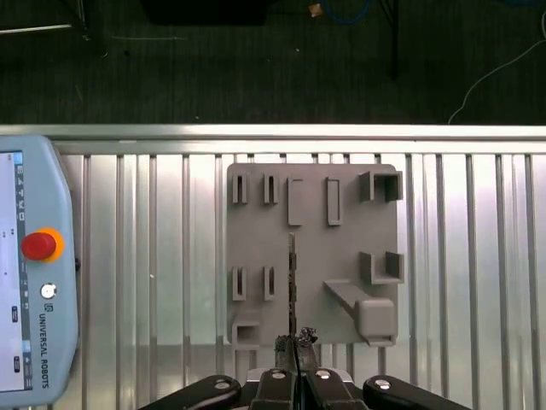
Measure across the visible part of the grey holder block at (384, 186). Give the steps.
True size ~ 4.7 cm
Edge pixels: (360, 186), (402, 186)
Size in the image = 402 - 360 = 42 px
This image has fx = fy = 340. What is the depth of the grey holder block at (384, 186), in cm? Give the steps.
Distance from the camera = focal length * true size / size in the image = 340 * 4.7 / 42 = 38.0 cm
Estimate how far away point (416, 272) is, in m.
0.42
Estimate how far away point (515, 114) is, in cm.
131.6
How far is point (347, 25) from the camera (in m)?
1.28
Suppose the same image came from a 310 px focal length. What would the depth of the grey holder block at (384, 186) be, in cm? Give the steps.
Distance from the camera = focal length * true size / size in the image = 310 * 4.7 / 42 = 34.7 cm
